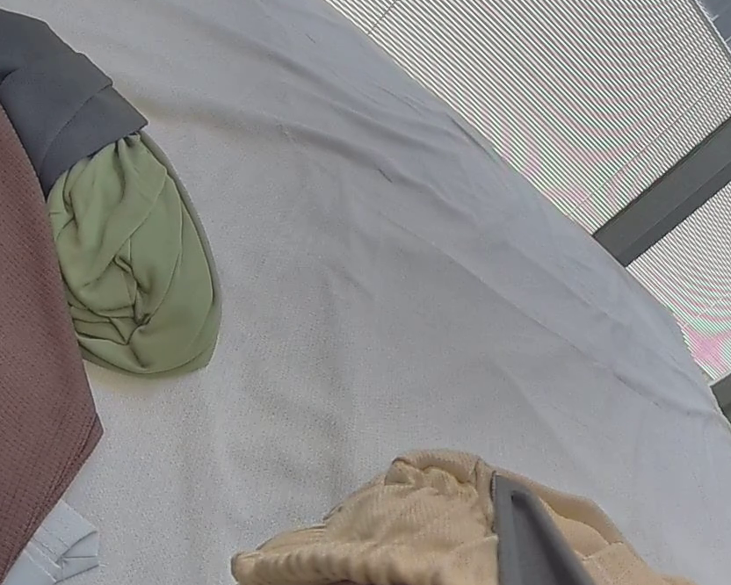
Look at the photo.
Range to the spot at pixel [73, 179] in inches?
9.0
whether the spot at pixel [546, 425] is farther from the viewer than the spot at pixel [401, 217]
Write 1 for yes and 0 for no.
0
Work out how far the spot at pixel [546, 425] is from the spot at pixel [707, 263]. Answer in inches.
52.8
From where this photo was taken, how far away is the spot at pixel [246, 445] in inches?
9.9
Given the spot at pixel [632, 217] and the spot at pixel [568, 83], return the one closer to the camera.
spot at pixel [568, 83]
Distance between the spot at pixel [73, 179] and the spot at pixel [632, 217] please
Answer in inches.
59.2
